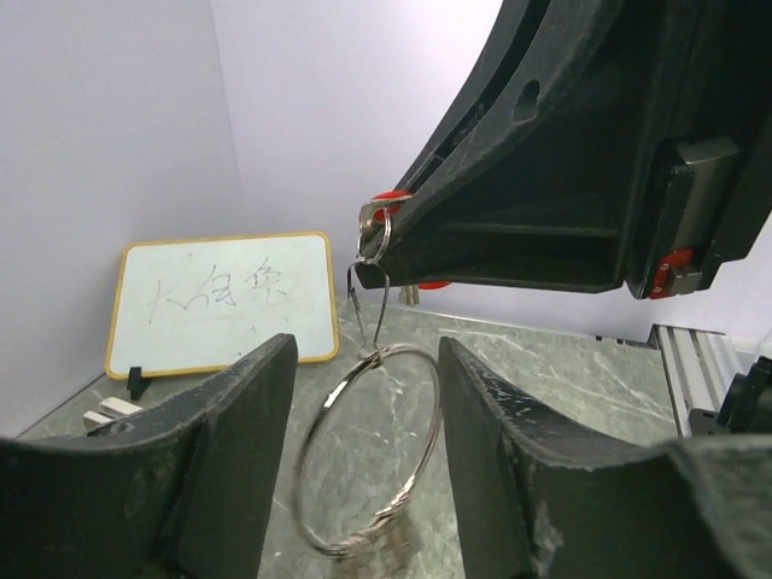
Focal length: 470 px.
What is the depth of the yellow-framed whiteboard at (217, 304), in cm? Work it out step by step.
Physical size ≈ 29.9 cm
Endpoints: (113, 311), (334, 297)
Size in the image = √((334 - 113)² + (311 - 297)²) = 221 px
Distance = focal length × physical size / size in the image = 470 × 29.9 / 221 = 63.6 cm
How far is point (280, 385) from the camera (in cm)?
12.7
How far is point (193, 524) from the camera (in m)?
0.07
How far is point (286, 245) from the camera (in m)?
0.71
